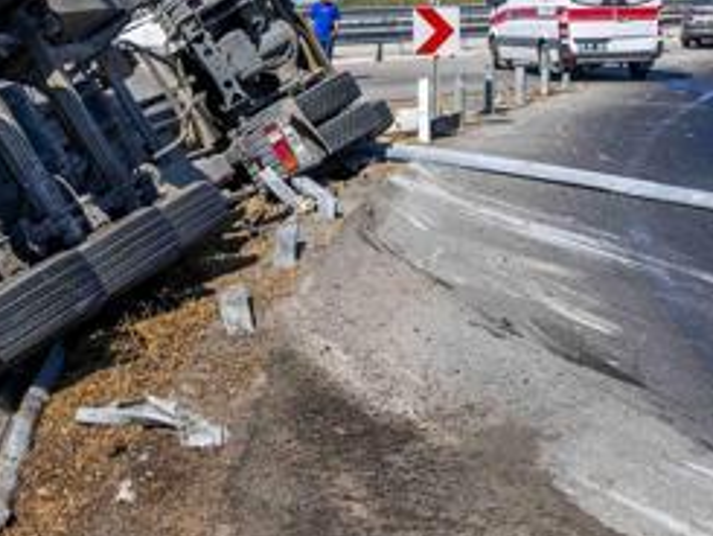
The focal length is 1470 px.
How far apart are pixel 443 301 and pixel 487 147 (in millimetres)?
7173

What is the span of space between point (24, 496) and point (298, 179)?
6605mm

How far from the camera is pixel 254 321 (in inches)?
324

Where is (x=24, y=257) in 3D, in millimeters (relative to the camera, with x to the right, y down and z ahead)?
(-1852, -59, 8213)

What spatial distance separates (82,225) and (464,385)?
2.50 metres

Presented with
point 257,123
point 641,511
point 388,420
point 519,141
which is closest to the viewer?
point 641,511

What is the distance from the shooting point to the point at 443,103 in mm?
21684

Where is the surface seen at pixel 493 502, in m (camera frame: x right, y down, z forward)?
(0.52, 0.89, 5.63)

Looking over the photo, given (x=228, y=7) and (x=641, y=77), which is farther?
(x=641, y=77)

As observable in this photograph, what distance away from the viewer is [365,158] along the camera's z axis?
1413 centimetres

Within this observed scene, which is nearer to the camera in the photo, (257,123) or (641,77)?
(257,123)

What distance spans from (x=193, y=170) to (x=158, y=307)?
192cm

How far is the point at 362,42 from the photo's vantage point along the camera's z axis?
115 ft

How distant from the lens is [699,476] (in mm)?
5917

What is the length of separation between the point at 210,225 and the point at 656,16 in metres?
18.0

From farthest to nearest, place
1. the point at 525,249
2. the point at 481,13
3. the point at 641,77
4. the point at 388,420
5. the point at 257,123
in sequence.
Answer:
the point at 481,13
the point at 641,77
the point at 257,123
the point at 525,249
the point at 388,420

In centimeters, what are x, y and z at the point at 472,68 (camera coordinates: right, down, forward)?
(252, -431, 3163)

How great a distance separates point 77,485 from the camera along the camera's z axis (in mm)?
5954

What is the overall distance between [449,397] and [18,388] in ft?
7.09

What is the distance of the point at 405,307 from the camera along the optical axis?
8630 millimetres

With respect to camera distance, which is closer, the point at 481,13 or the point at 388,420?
the point at 388,420

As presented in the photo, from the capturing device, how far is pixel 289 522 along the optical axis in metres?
5.43

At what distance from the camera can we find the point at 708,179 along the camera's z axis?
536 inches
